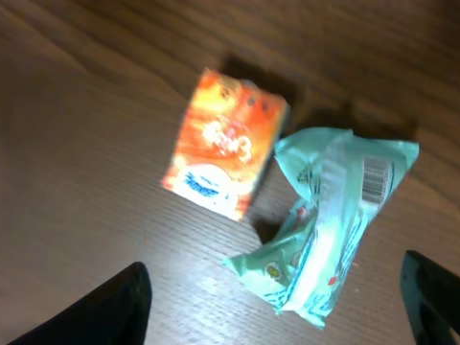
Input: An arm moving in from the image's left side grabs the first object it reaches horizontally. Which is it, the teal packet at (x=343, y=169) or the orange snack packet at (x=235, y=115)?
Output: The orange snack packet.
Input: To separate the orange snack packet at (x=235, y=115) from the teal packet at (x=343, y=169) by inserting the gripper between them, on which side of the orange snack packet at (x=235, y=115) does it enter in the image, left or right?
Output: Right.
